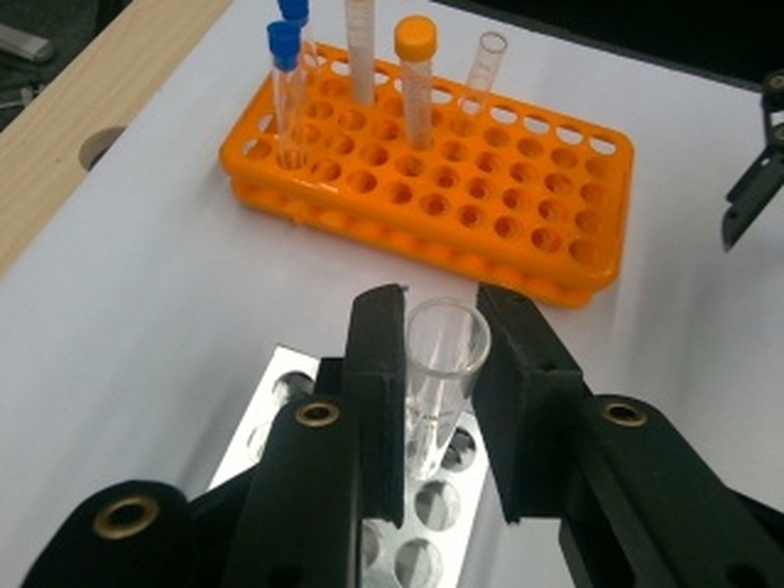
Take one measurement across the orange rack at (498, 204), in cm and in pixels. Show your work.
True size ≈ 23.9 cm
Edge pixels: (247, 112), (624, 229)
Size in the image = √((624 - 247)² + (229 - 112)²) = 395 px
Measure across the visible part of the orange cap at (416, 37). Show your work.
True size ≈ 1.9 cm
Edge pixels: (395, 37), (434, 37)
Size in the image = 434 - 395 = 39 px
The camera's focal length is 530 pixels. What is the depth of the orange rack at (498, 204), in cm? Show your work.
Depth = focal length · true size / size in the image = 530 · 23.9 / 395 = 32.1 cm
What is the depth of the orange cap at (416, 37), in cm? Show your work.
Depth = focal length · true size / size in the image = 530 · 1.9 / 39 = 25.8 cm
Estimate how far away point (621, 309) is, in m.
0.342
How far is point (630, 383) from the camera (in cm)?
31.9
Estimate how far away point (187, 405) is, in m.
0.292
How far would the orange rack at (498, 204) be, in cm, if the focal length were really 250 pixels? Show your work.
Depth = focal length · true size / size in the image = 250 · 23.9 / 395 = 15.1 cm
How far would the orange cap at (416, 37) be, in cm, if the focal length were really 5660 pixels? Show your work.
Depth = focal length · true size / size in the image = 5660 · 1.9 / 39 = 275.7 cm
